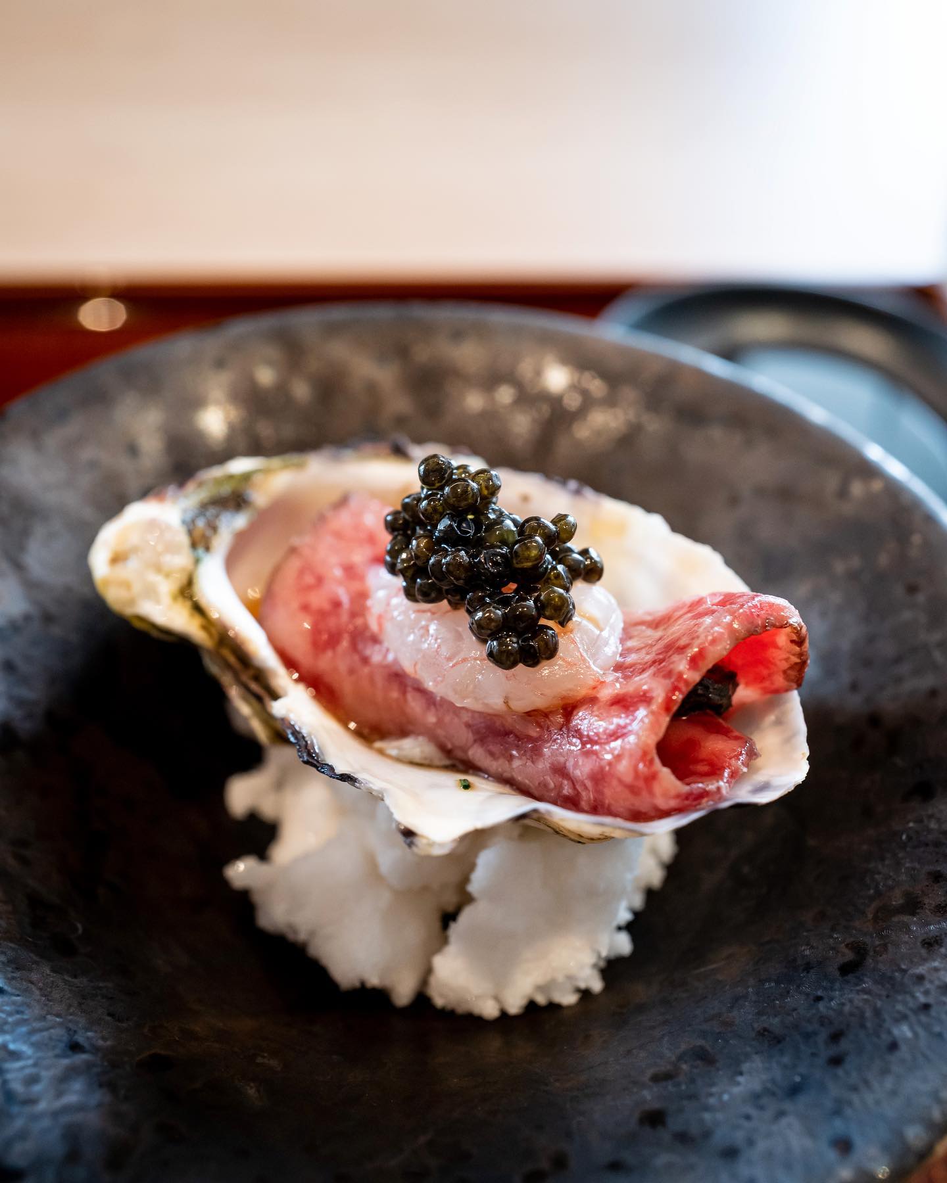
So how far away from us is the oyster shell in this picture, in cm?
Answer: About 27.5 cm
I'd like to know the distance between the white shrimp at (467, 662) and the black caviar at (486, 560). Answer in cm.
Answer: About 1.7 cm
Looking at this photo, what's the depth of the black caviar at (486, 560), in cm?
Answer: About 22.6 cm
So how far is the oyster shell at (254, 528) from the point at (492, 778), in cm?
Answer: About 6.3 cm
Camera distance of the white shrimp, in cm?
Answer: About 23.6 cm
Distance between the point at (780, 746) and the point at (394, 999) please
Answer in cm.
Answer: About 6.8 cm
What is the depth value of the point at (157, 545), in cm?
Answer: About 25.7 cm
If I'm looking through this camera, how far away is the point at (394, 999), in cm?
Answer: About 24.4 cm
